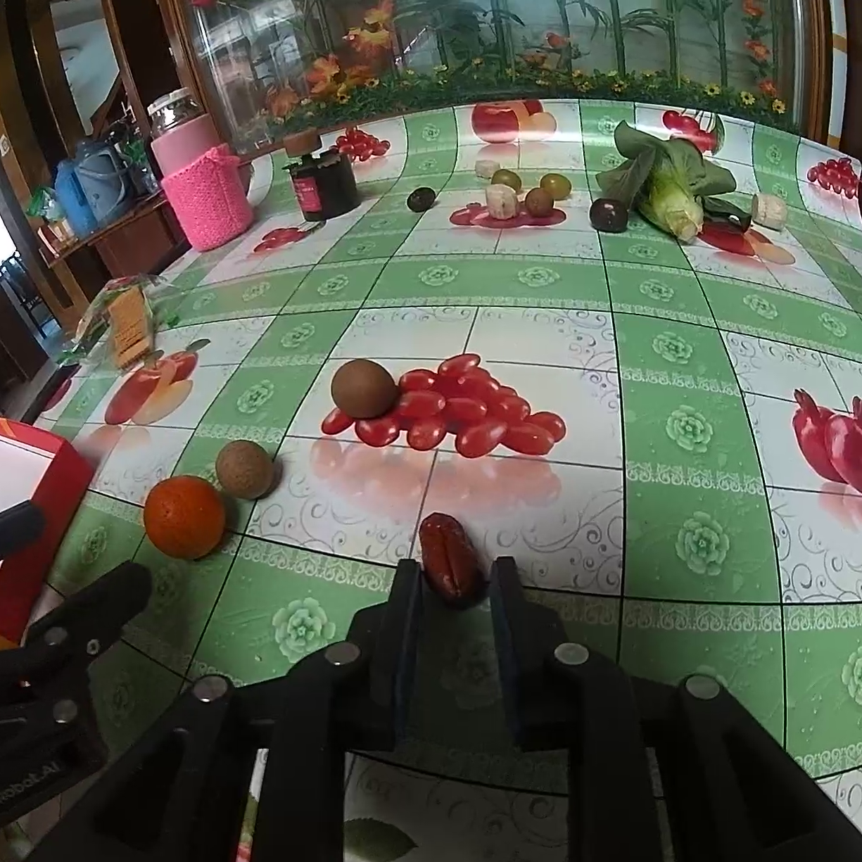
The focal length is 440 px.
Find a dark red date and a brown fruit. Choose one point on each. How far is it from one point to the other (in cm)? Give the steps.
Dark red date: pixel (451, 556), depth ≈ 12.4 cm
Brown fruit: pixel (363, 389), depth ≈ 16.0 cm
Gap across the image ≈ 6.4 cm
Depth gap = 16.0 − 12.4 = 3.6 cm
Straight-line distance = √(gap across the image² + depth gap²) = √(6.4² + 3.6²) = 7.3 cm
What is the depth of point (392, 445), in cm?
16.4
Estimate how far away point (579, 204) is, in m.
0.292
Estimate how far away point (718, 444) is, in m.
0.144
